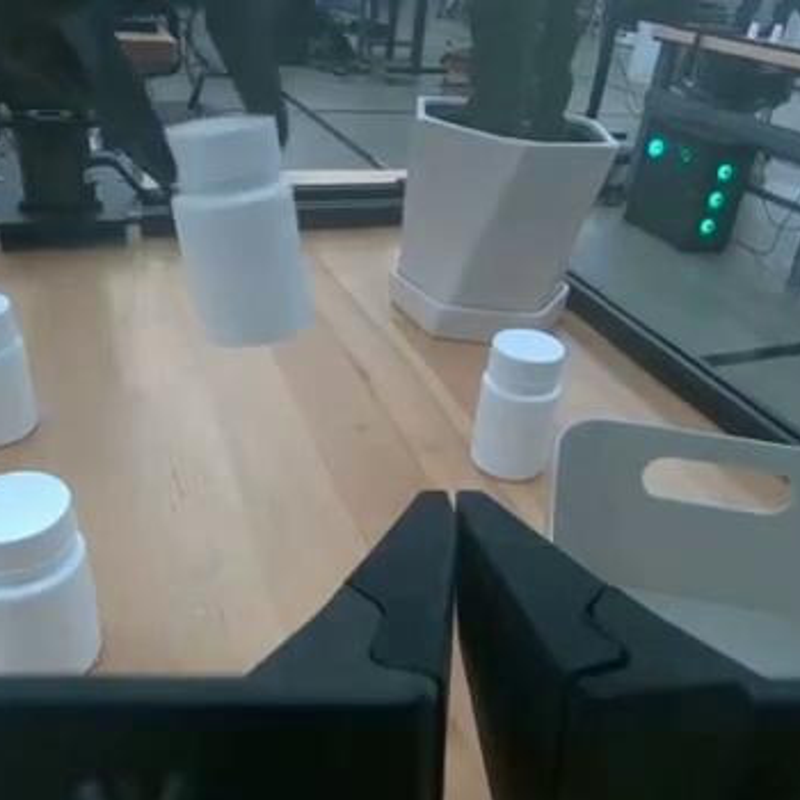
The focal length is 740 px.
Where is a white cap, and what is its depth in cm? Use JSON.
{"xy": [529, 353], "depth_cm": 36.2}
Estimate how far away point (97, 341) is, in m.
0.474
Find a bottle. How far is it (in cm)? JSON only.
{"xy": [513, 437], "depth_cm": 37.9}
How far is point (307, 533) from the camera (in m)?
0.340
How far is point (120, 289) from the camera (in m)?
0.544
